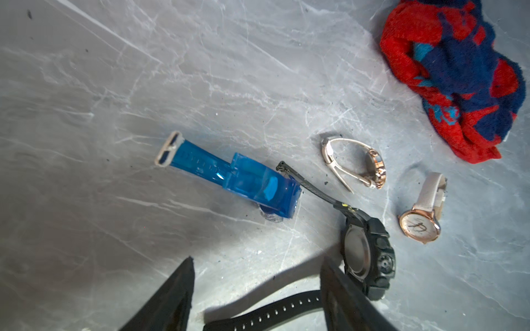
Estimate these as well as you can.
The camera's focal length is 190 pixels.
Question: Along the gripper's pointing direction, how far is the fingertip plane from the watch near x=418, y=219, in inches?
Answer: Along the tool axis, the watch near x=418, y=219 sits beyond the tool tip by 2.9 in.

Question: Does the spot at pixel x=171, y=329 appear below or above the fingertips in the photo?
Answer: In the photo, the spot at pixel x=171, y=329 is below the fingertips.

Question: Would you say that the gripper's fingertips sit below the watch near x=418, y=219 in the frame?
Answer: Yes.

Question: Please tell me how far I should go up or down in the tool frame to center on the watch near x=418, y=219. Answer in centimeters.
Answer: The up/down move of the end effector in its own frame that lines it up with the watch near x=418, y=219 is 3.9 cm down.

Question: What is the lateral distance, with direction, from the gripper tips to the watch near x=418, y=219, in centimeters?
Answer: Relative to the jaws, the side-to-side position of the watch near x=418, y=219 is 15.3 cm right.

